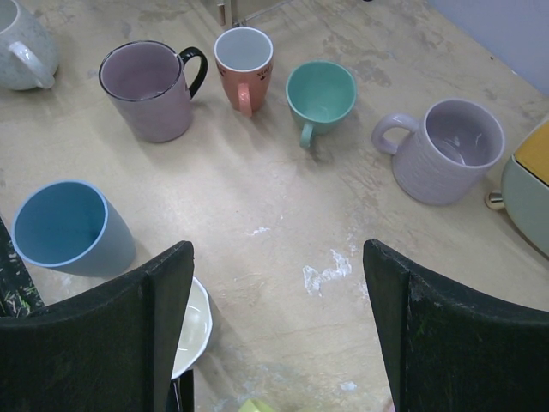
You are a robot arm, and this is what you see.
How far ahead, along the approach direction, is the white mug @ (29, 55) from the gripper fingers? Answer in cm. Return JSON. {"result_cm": 30.1}
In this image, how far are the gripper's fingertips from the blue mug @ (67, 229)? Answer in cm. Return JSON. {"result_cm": 27.8}
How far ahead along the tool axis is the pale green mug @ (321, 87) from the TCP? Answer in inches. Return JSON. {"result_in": 12.6}
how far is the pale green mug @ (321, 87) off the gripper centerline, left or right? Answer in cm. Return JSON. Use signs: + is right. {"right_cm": 5.5}
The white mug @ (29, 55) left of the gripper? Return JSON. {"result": true}
